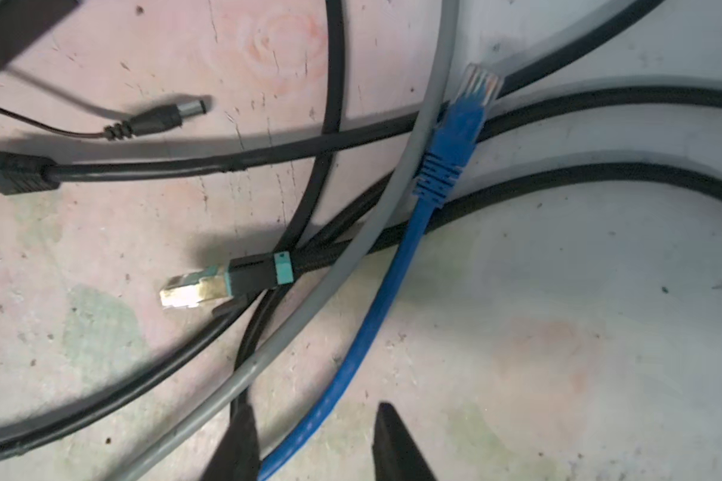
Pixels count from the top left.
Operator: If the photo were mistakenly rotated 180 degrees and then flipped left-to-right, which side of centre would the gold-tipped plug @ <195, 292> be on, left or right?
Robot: left
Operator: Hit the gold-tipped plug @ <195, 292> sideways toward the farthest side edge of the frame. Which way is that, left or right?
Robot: right
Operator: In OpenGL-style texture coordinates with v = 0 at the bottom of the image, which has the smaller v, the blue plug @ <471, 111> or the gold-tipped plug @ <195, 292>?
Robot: the gold-tipped plug
